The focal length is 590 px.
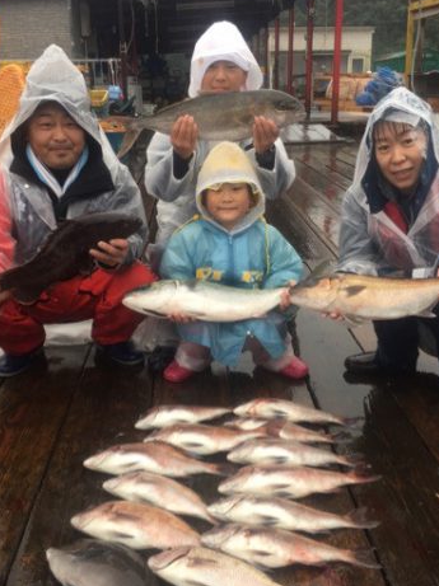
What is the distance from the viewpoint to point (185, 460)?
2400 mm

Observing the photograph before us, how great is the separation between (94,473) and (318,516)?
0.93 metres

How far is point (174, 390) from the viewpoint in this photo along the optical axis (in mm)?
3107

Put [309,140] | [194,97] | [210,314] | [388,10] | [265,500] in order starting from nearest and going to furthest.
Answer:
[265,500]
[210,314]
[194,97]
[309,140]
[388,10]

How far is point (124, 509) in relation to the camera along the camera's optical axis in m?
2.07

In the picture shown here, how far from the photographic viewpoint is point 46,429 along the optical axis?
109 inches

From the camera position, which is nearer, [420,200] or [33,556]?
[33,556]

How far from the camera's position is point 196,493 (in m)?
2.27

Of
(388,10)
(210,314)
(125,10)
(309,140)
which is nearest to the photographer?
(210,314)

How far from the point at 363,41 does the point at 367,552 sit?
58348 millimetres

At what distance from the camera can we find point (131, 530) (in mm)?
1985

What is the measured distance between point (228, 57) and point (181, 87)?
2314 cm

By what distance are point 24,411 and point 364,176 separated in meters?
2.11

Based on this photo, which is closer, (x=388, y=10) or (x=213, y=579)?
(x=213, y=579)

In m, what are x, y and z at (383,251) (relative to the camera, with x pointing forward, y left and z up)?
(3.22, -0.89, 0.23)

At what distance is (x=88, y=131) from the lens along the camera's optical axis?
3.18 metres

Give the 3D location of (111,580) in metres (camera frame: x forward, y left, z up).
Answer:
(1.77, 0.33, -0.87)

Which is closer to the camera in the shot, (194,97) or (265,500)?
(265,500)

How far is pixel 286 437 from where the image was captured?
2.56m

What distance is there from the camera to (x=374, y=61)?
2195 inches

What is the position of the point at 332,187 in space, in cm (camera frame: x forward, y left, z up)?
(811, -155, 144)

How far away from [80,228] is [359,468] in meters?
1.66

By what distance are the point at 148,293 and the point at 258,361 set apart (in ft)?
2.58
